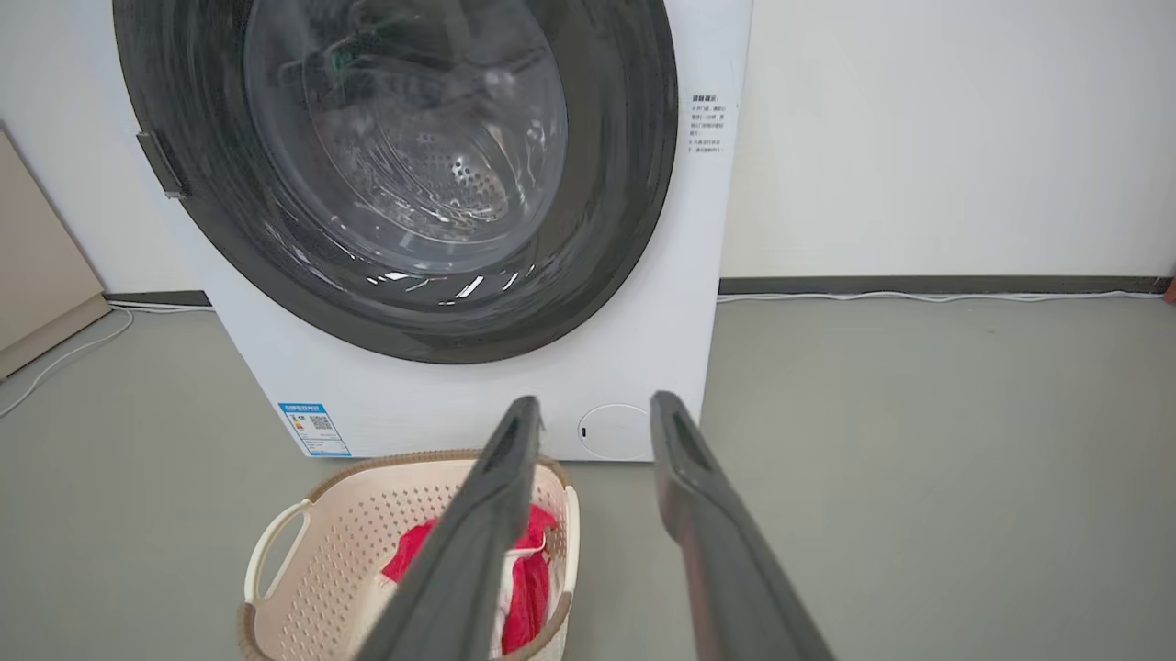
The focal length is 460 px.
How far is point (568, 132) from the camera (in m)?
0.409
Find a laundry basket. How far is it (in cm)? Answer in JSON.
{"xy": [390, 492], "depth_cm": 54.4}
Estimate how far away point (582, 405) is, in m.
0.603
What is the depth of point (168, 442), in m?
0.802
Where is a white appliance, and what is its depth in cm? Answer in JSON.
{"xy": [438, 163], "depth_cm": 46.6}
